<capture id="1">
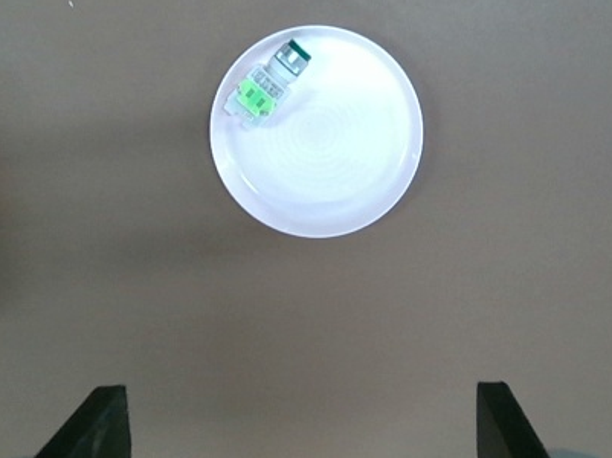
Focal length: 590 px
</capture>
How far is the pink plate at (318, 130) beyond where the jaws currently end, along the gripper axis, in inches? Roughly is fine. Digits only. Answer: 14
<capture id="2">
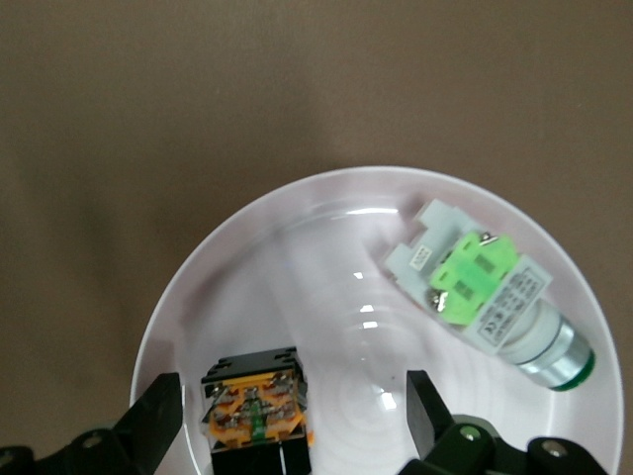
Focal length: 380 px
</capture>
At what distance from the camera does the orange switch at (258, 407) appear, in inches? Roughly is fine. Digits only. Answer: 5
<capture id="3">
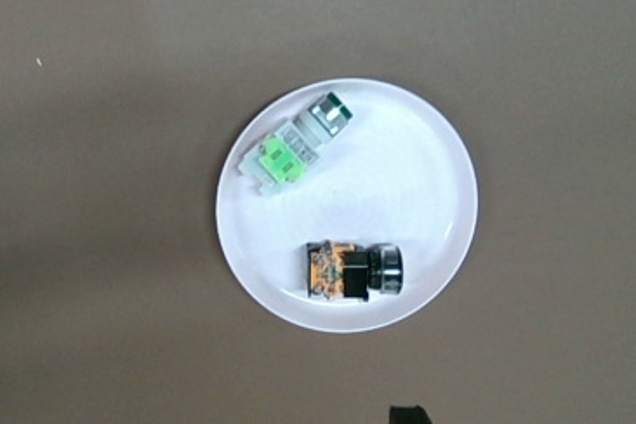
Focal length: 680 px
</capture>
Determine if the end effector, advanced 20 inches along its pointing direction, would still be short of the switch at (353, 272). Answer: No.
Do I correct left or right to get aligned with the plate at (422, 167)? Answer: right
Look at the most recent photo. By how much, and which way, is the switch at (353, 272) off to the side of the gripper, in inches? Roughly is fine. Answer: 4 to the right
